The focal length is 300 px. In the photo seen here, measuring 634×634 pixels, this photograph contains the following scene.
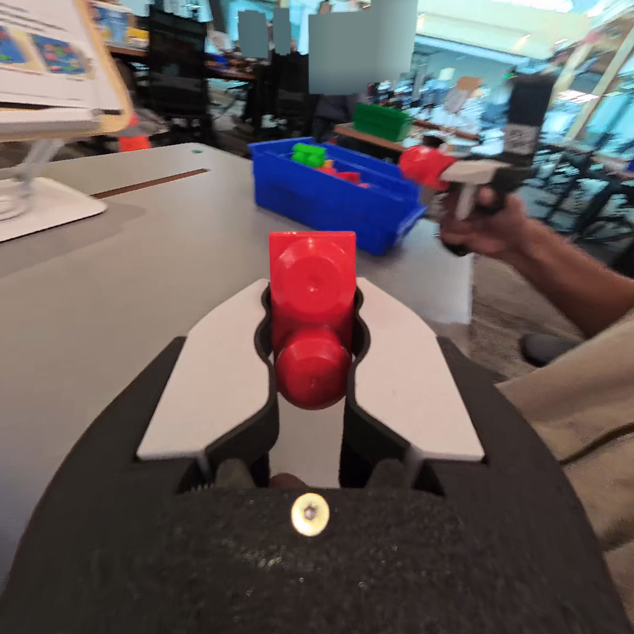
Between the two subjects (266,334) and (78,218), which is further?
(78,218)

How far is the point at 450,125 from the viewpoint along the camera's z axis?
2287 millimetres

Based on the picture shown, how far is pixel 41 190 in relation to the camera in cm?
44.4

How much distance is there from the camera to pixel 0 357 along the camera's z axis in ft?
0.798

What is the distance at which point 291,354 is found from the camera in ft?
0.324

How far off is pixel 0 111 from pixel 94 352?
10.61 inches

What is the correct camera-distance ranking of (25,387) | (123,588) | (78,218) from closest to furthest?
(123,588)
(25,387)
(78,218)

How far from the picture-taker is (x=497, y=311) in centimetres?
184.7

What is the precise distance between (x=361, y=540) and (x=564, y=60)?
7507mm

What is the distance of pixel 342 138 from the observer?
5.832 ft

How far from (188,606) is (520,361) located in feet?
5.971

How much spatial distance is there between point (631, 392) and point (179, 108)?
317.8 centimetres

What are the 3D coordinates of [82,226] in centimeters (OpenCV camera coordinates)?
(-31.8, -12.5, 40.2)

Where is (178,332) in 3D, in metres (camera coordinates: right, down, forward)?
(-0.137, 0.014, 0.299)

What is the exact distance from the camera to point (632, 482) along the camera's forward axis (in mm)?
211

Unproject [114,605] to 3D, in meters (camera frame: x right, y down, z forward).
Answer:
(-0.027, 0.038, 0.042)

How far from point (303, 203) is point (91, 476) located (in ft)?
1.662

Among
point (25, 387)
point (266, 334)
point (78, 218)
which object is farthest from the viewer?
point (78, 218)

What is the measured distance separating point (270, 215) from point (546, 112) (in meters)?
0.403

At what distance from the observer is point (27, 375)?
237mm

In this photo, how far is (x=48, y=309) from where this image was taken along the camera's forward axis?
28.9cm

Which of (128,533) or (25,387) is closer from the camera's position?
(128,533)
